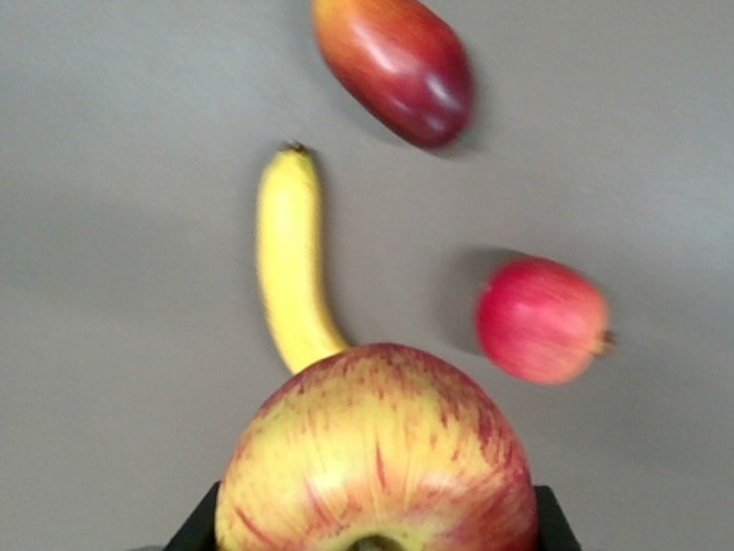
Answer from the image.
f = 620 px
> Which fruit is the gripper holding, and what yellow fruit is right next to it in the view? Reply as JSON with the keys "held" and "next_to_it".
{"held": "apple", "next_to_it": "banana"}
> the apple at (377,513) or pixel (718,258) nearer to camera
The apple at (377,513) is nearer.
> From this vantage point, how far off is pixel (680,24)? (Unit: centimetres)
The camera is 37.6 centimetres from pixel (680,24).
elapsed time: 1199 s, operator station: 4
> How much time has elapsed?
The elapsed time is 1199 s.
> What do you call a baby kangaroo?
A joey.
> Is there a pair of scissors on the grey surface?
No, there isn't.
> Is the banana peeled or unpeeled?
Unpeeled.
